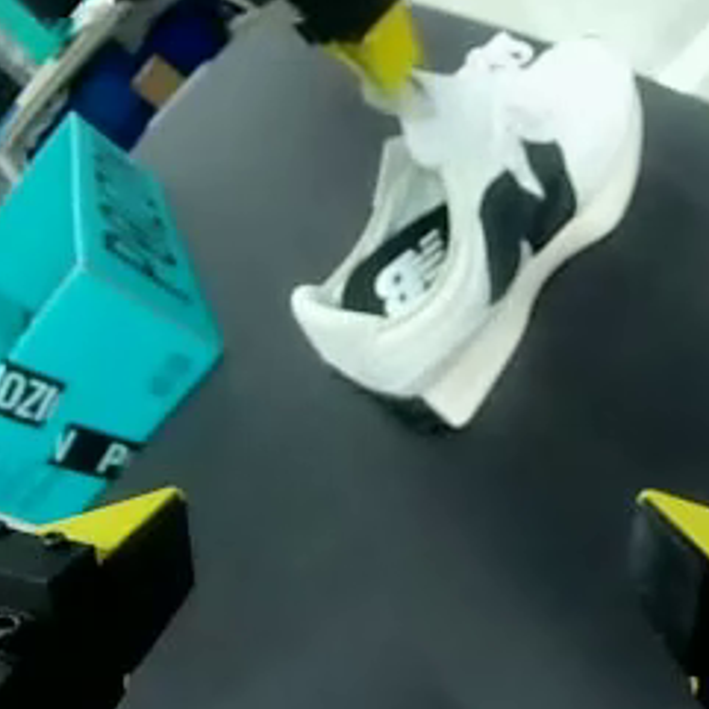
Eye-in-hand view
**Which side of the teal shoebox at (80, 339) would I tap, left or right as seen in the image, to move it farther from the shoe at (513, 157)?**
Right

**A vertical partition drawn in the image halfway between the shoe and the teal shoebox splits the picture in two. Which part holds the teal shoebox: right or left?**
Left

